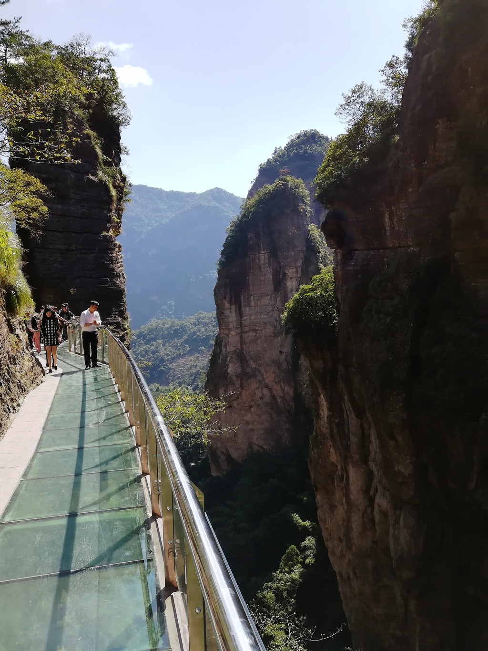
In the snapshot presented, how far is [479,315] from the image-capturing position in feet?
33.6

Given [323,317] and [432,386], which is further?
[323,317]

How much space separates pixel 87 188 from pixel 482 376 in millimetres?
15113

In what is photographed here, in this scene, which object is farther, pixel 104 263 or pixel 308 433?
pixel 308 433

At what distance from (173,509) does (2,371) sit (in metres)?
4.52

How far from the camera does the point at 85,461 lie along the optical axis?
4.05 m

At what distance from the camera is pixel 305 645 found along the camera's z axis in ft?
52.2

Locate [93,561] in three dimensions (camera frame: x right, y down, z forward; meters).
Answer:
(-0.87, 1.36, 2.55)

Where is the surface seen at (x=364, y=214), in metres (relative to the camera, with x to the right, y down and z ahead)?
(3.96, -3.64, 14.51)

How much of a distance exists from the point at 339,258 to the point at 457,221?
556 centimetres

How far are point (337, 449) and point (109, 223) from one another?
12670mm

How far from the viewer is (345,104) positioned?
68.0 feet

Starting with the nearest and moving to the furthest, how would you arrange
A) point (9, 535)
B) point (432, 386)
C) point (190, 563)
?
1. point (190, 563)
2. point (9, 535)
3. point (432, 386)

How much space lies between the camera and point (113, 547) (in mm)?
2670

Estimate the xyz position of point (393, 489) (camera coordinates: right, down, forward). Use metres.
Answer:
(3.90, 4.27, 11.50)

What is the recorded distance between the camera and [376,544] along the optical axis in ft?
42.4

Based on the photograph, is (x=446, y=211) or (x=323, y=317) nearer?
(x=446, y=211)

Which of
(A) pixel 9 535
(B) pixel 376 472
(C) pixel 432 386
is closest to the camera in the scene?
(A) pixel 9 535

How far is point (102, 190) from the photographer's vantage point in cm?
1775

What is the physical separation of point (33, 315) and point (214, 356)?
2451cm

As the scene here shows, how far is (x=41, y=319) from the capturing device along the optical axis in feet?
29.9

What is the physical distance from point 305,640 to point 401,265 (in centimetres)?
1384

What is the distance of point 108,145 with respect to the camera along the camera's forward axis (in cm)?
2012
